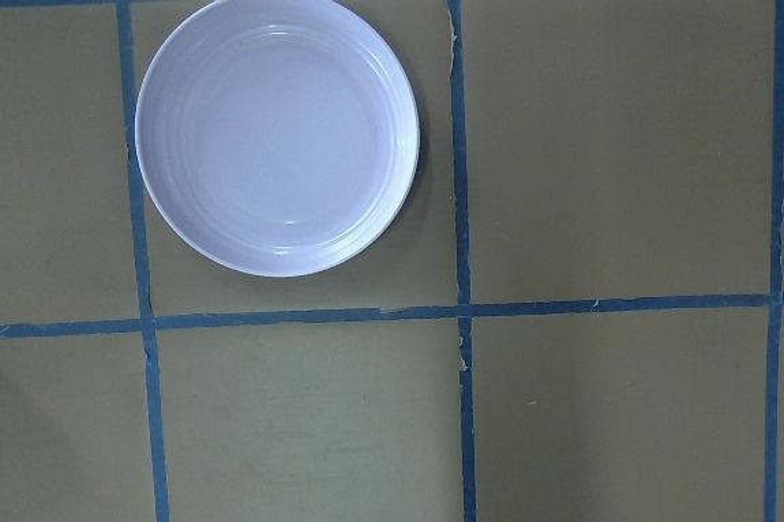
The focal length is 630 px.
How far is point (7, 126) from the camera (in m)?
0.47
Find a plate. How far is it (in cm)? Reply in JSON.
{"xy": [277, 116], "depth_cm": 46.9}
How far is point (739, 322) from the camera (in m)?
0.49
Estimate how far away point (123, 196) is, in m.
0.48
